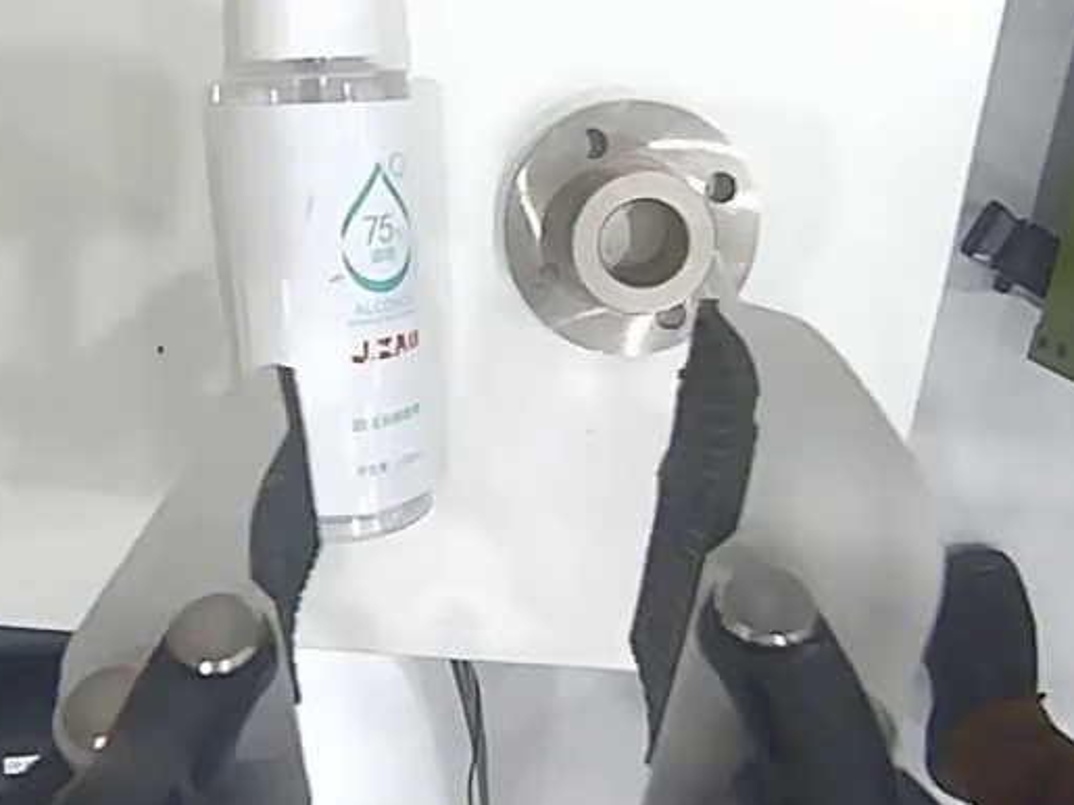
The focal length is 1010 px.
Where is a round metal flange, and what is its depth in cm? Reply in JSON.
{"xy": [632, 211], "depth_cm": 21.4}
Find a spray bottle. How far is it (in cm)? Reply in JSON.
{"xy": [328, 188], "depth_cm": 18.9}
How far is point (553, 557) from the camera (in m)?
0.25
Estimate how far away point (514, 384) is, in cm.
23.8
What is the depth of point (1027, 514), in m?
0.92
